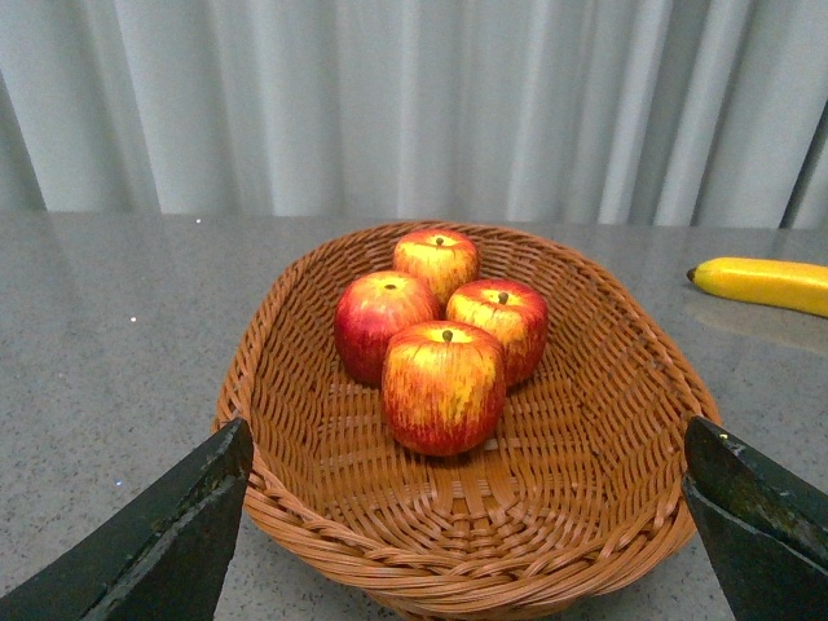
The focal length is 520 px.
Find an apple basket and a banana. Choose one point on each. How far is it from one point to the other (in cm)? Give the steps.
Apple basket: at (559, 511), depth ≈ 25.0 cm
Banana: at (760, 281), depth ≈ 45.8 cm
Offset across the image ≈ 27.1 cm
Depth offset = 45.8 - 25.0 = 20.8 cm
Straight-line distance = √(offset across the image² + depth offset²) = √(27.1² + 20.8²) = 34.2 cm
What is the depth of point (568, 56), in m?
0.58
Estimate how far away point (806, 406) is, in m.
0.34
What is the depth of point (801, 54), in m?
0.56
